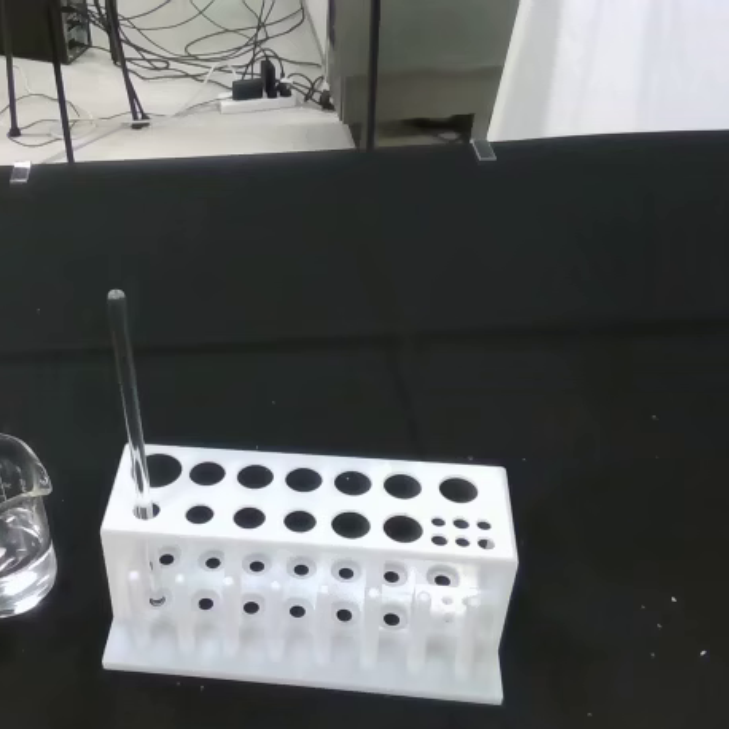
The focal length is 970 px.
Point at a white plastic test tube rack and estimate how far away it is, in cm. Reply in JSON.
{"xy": [311, 578], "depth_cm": 54.2}
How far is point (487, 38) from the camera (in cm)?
237.5
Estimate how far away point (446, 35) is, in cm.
236.3
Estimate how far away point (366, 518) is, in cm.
54.4
